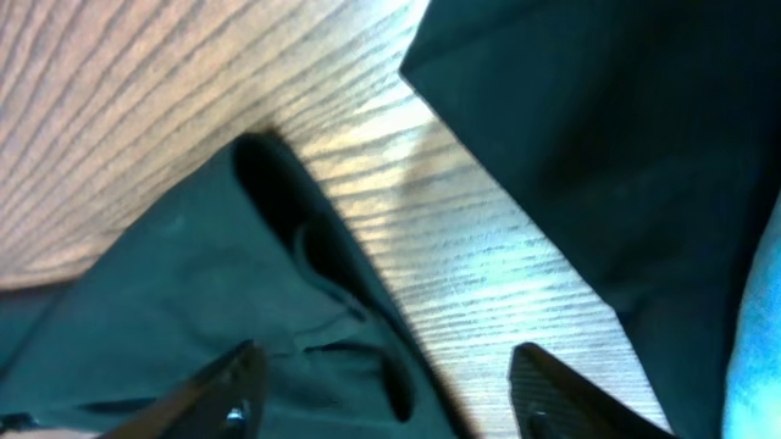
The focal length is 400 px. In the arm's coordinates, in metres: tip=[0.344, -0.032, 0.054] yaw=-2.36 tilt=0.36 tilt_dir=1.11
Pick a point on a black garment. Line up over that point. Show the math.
Black garment: at (605, 96)
Spot straight below the gripper: (445, 229)
Error right in the image ≈ 0.039 m
Error up in the image ≈ 0.054 m
Image right, in the arm's axes = (cos(yaw), sin(yaw)) = (cos(-2.36), sin(-2.36)) = (-0.710, -0.704)
Image up, in the arm's axes = (-sin(yaw), cos(yaw)) = (0.704, -0.710)
Move = error right × image right + error up × image up = 0.039 × (-0.710, -0.704) + 0.054 × (0.704, -0.710) = (0.010, -0.066) m
Target = tip + move = (0.344, -0.032) + (0.010, -0.066) = (0.354, -0.098) m
Length of the move = √(0.010² + (-0.066)²) = 0.067 m
Already lined up (within 0.02 m)? 0.067 ≥ 0.02, so no
